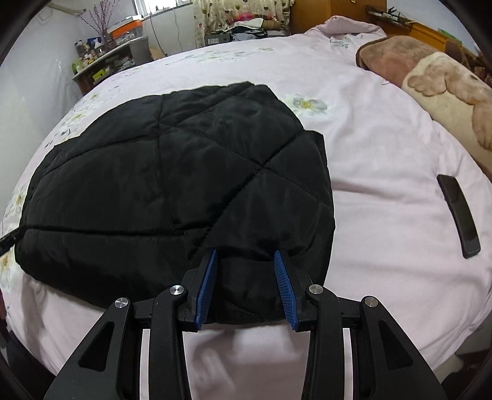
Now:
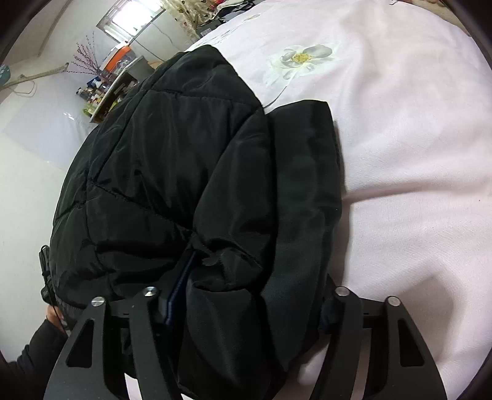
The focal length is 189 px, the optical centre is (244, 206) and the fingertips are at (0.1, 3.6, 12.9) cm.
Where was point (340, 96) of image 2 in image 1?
[328, 136]
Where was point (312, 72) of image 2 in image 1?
[312, 116]
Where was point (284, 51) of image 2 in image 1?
[295, 95]
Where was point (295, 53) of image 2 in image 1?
[303, 100]
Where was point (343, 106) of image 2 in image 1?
[328, 142]
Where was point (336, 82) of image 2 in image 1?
[326, 128]
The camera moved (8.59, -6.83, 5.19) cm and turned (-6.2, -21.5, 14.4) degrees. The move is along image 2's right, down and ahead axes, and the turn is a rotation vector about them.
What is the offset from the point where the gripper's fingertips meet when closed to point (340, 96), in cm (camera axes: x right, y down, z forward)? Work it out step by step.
In image 1: (328, 136)
Lens distortion: large, but it has little effect on this depth
Corrected for the turn = (328, 136) rotated by (6.2, 21.5, -14.4) degrees = (411, 50)
Parallax in x = 411 - 340 = 71 px
Pixels from centre = 411 - 244 = 167 px
Depth = (focal length * move right - pixels from centre * move ahead) / parallax = (189 * 8.59 - 167 * 5.19) / 71 = (1623.51 - 866.73) / 71 = 756.78 / 71 = 10.7 cm
Right of the camera ≈ 7.0 cm
Down from the camera ≈ -8.0 cm
Offset = (right, down, depth) - fingertips = (7.0, -8.0, 10.7) - (0.1, 3.6, 12.9) = (6.9, -11.6, -2.2) cm
Would closing now pinch that exact spot? no
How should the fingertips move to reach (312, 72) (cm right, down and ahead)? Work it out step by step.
In image 1: (312, 116)
Lens distortion: large, but it has little effect on this depth
Corrected for the turn = (312, 116) rotated by (6.2, 21.5, -14.4) degrees = (380, 35)
Parallax in x = 380 - 312 = 68 px
Pixels from centre = 380 - 244 = 136 px
Depth = (focal length * move right - pixels from centre * move ahead) / parallax = (189 * 8.59 - 136 * 5.19) / 68 = (1623.51 - 705.84) / 68 = 917.67 / 68 = 13.5 cm
Right of the camera ≈ 6.3 cm
Down from the camera ≈ -12.5 cm
Offset = (right, down, depth) - fingertips = (6.3, -12.5, 13.5) - (0.1, 3.6, 12.9) = (6.2, -16.1, 0.6) cm
Would closing now pinch that exact spot? no
